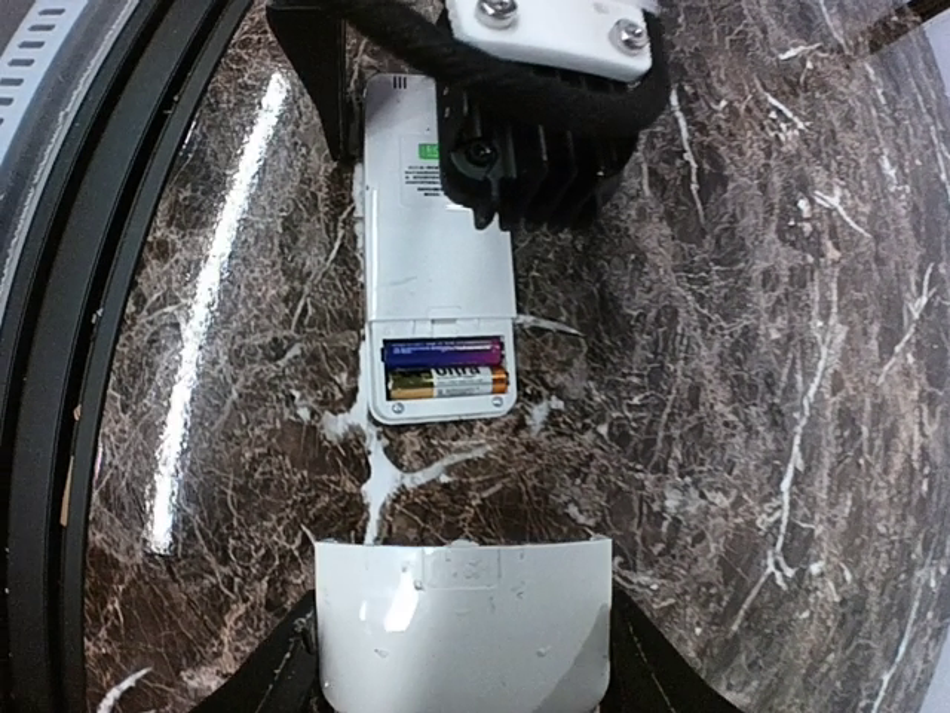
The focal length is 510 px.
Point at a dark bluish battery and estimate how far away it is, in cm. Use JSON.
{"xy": [480, 349], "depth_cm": 18.4}
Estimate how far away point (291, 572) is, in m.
0.173
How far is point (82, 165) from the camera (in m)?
0.161
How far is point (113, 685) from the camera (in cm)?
14.7
